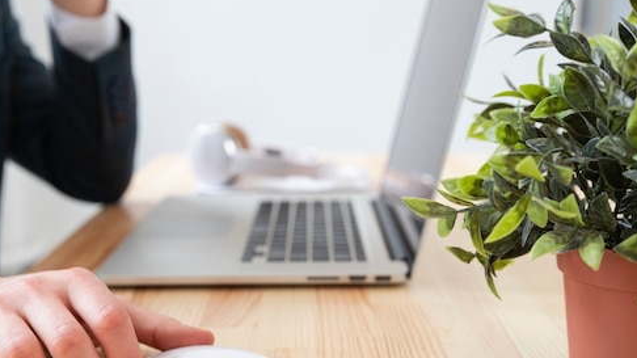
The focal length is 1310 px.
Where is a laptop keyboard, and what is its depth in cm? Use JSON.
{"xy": [304, 232], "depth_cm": 109.7}
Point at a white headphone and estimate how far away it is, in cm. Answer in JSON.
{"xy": [240, 158], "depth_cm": 144.2}
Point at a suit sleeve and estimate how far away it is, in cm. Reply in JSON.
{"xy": [74, 116], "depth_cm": 130.8}
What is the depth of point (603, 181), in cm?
76.5
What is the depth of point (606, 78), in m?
0.751
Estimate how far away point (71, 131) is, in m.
1.320
